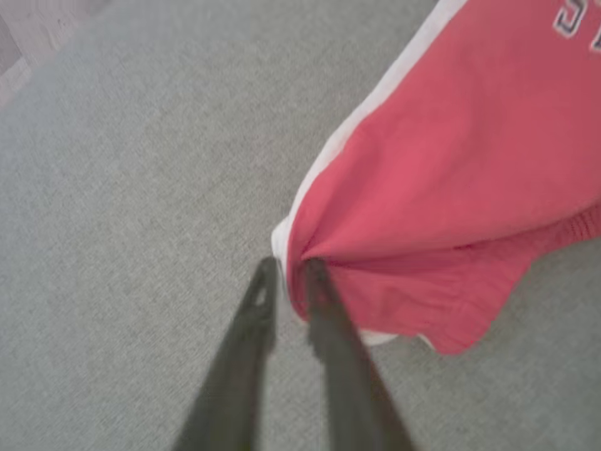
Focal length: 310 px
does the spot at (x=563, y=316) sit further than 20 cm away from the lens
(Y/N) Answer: N.
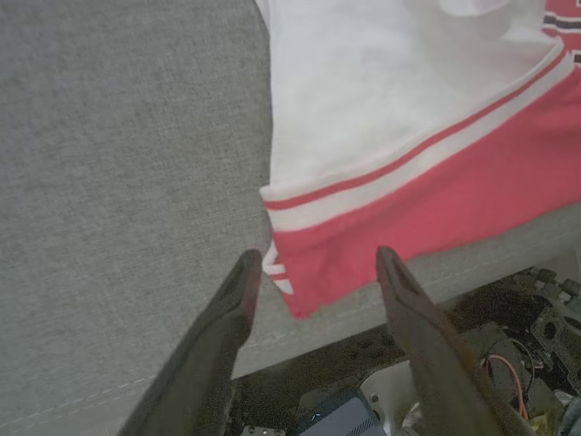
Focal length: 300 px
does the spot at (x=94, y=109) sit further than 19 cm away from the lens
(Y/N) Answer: N.
